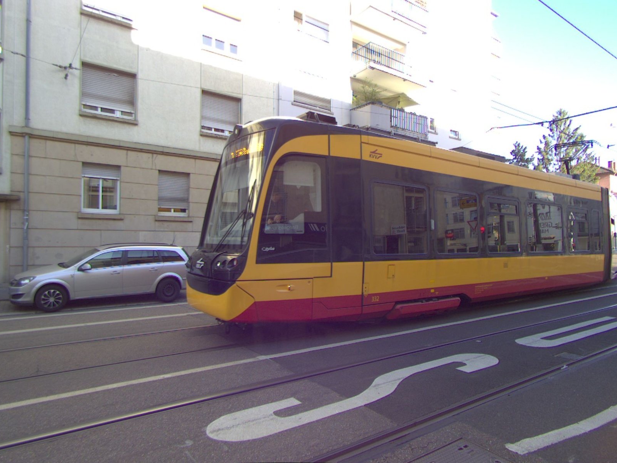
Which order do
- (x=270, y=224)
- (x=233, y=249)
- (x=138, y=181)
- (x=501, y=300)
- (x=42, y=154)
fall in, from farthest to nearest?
(x=138, y=181)
(x=42, y=154)
(x=501, y=300)
(x=233, y=249)
(x=270, y=224)

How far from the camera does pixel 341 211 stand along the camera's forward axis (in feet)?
19.8

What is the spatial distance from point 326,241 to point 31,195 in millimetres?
10487

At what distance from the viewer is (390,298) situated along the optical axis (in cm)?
669

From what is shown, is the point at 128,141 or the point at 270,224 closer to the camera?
the point at 270,224

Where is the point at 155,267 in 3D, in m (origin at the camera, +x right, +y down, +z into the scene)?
(-4.08, 0.92, 9.89)

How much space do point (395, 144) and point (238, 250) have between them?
10.7ft

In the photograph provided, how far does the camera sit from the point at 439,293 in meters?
7.46

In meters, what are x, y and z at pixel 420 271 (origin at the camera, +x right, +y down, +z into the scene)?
(2.04, 0.69, 7.05)

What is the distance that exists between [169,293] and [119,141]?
5.95 m

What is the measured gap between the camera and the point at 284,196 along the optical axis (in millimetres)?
5772

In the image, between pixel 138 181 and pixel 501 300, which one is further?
pixel 138 181

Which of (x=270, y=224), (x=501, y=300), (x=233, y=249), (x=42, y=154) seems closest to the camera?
(x=270, y=224)

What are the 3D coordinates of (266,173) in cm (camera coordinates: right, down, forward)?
(-72, -94, 637)

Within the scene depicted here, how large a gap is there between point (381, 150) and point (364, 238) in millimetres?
1487

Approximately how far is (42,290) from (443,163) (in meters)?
9.14

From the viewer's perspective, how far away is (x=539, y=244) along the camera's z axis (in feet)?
33.6

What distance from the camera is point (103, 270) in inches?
360

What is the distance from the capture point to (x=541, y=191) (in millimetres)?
10354

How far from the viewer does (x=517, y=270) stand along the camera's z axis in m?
9.34

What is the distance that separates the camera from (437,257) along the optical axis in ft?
24.2

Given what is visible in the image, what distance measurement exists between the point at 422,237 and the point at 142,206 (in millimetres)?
9824

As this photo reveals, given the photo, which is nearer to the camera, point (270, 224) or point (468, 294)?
point (270, 224)
